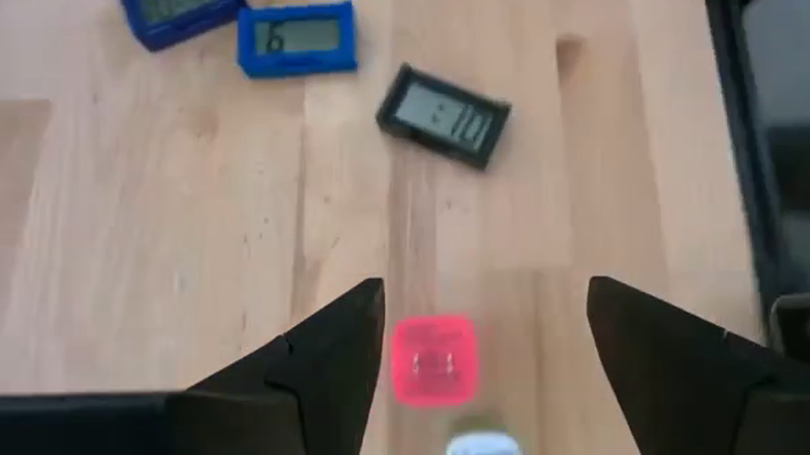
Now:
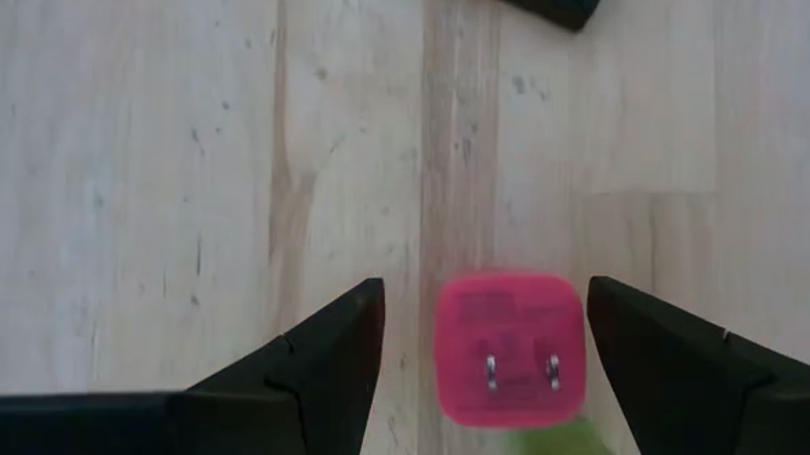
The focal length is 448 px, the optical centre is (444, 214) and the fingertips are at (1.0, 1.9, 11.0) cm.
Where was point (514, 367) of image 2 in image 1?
[438, 369]
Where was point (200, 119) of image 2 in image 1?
[249, 229]
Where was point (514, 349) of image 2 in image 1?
[439, 359]
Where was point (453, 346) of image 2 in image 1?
[403, 357]
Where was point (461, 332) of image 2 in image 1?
[409, 348]
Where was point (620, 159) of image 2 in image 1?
[511, 248]
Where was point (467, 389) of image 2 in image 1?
[410, 383]
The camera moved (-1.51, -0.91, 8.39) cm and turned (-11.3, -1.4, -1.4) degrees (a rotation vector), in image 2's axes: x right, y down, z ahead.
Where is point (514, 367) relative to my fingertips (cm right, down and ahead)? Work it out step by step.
Match in image 1: (438, 369)
Lens distortion: small
Without the rotation = (438, 369) rotated by (11.3, 1.4, 1.4) degrees = (446, 275)
Shift in y = 275 - 367 = -92 px
Pixels from centre = 275 - 214 = 61 px
Depth = (focal length × move down - pixels from centre × move ahead) / shift = (448 × (-0.91) - 61 × 8.39) / (-92) = (-407.68 - 511.79) / (-92) = -919.47 / (-92) = 10.0 cm
Right of the camera = (x - centre x) × depth / focal length = (514 - 444) × 10.0 / 448 = 1.6 cm
Down from the camera = (y - centre y) × depth / focal length = (367 - 214) × 10.0 / 448 = 3.4 cm
From the fingertips = (right, down, depth) - fingertips = (1.6, 3.4, 10.0) - (1.0, 1.9, 11.0) = (0.6, 1.5, -1.0) cm
Would the fingertips close on that exact spot? maybe
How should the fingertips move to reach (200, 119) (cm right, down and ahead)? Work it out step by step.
Match in image 1: (249, 229)
Lens distortion: small
Without the rotation = (249, 229) rotated by (11.3, 1.4, 1.4) degrees = (260, 136)
Shift in x = 260 - 200 = 60 px
Pixels from centre = 260 - 444 = -184 px
Depth = (focal length × move right - pixels from centre × move ahead) / shift = (448 × (-1.51) - (-184) × 8.39) / 60 = (-676.48 - (-1543.76)) / 60 = 867.28 / 60 = 14.5 cm
Right of the camera = (x - centre x) × depth / focal length = (200 - 444) × 14.5 / 448 = -7.9 cm
Down from the camera = (y - centre y) × depth / focal length = (119 - 214) × 14.5 / 448 = -3.1 cm
From the fingertips = (right, down, depth) - fingertips = (-7.9, -3.1, 14.5) - (1.0, 1.9, 11.0) = (-8.9, -5.0, 3.5) cm
Would the fingertips close on that exact spot? no
